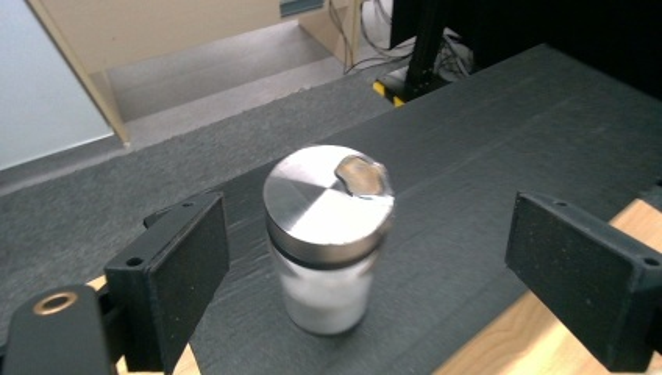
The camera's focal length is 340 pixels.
**Question:** is point (339, 341) closer than 0.5 m to the camera
**Answer:** Yes

**Question:** Looking at this photo, is point (581, 186) or point (615, 357) farther from where the picture was taken? Answer in a sentence.
**Answer:** Point (581, 186) is deeper.

**Question:** Estimate depth: point (455, 292). Use m. Tell me briefly.
**Answer:** 0.272 m.

**Question:** What is the depth value of point (17, 355), in m? Tell me briefly.
**Answer:** About 0.047 m.

**Question:** Is point (78, 63) less than 2 m from the camera?
**Answer:** Yes

**Question:** What's the z-distance of point (597, 142) from the camera, in m? Answer in a sentence.
**Answer:** Point (597, 142) sits about 0.394 m away.

**Question:** Estimate the distance that separates point (455, 292) and point (78, 63). Use m. Answer in a sentence.
**Answer:** That's roughly 1.647 m.

